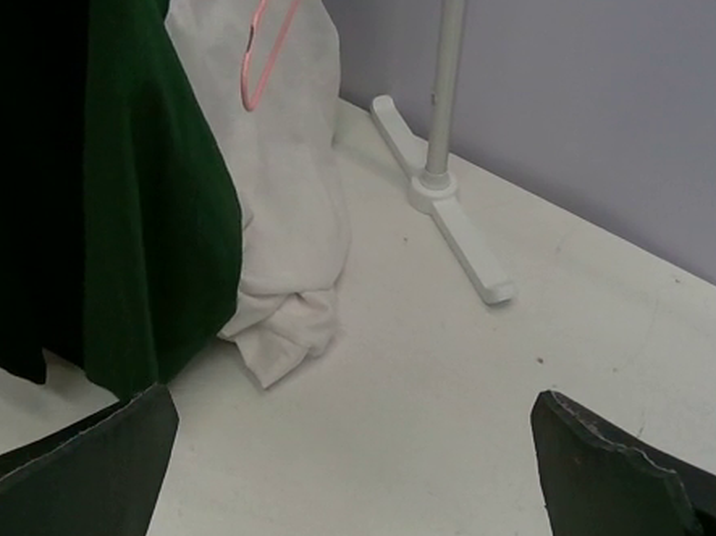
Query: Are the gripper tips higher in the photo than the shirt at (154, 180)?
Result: no
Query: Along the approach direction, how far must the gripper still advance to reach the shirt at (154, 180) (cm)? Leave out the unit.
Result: 25.2
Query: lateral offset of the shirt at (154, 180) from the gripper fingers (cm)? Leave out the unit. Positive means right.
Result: -14.0
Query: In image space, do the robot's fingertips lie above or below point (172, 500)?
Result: above
